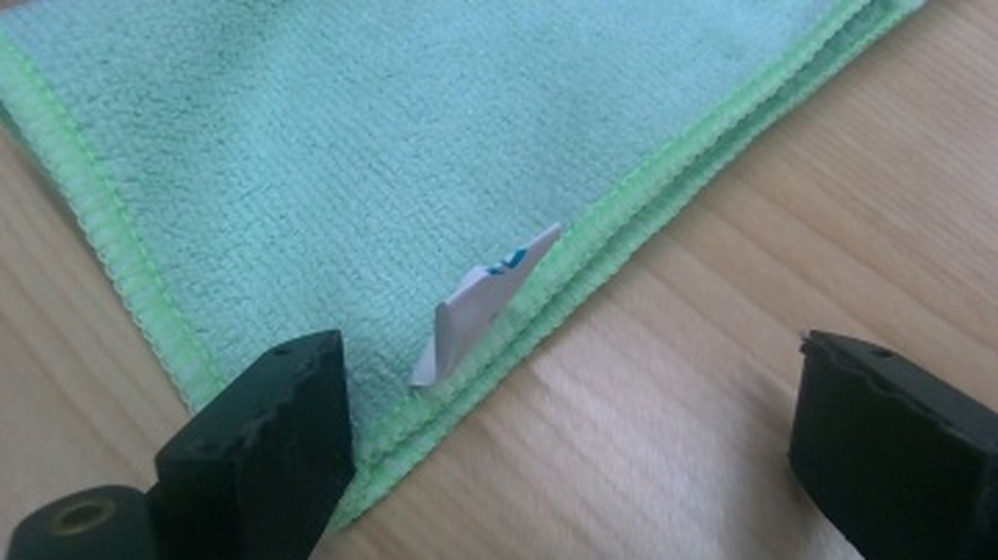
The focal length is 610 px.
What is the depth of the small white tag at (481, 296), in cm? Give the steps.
True size: about 2.7 cm
Edges: (410, 380), (523, 247)
Size in pixels = sqrt((523 - 410)^2 + (380 - 247)^2) = 175 px
Distance from the camera = focal length * true size / size in pixels = 610 * 2.7 / 175 = 9.4 cm
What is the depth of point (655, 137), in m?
0.122
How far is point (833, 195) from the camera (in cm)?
12.3
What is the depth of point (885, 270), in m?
0.116
